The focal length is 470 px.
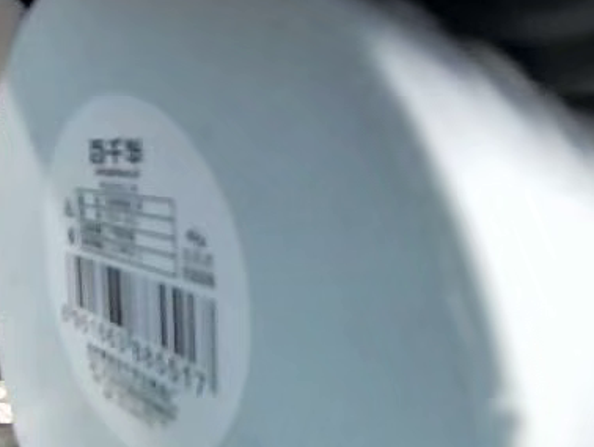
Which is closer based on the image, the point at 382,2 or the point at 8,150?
the point at 382,2

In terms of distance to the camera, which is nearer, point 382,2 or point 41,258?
point 382,2

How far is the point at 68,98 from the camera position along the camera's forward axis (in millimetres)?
68

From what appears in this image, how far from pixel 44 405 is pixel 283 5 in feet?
0.274

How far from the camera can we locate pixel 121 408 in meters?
0.074

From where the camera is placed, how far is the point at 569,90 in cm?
6.5

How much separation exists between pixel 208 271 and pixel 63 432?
50mm

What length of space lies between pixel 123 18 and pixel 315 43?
28 millimetres

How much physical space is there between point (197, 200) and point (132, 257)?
0.60 inches

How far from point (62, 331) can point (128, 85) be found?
46 millimetres

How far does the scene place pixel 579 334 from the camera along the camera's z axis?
0.061 m

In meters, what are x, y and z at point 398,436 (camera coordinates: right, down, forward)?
(0.010, 0.021, 0.051)

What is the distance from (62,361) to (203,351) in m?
0.035

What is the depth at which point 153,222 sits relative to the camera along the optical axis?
6.4 cm

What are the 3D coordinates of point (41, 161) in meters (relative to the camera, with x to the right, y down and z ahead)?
(-0.042, -0.010, 0.075)

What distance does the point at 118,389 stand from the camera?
74 mm

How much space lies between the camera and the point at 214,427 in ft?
0.209

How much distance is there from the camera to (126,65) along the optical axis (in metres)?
0.060

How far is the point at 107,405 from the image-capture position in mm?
76

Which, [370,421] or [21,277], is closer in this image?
[370,421]

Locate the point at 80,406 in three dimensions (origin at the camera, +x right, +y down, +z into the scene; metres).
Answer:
(-0.036, 0.031, 0.081)
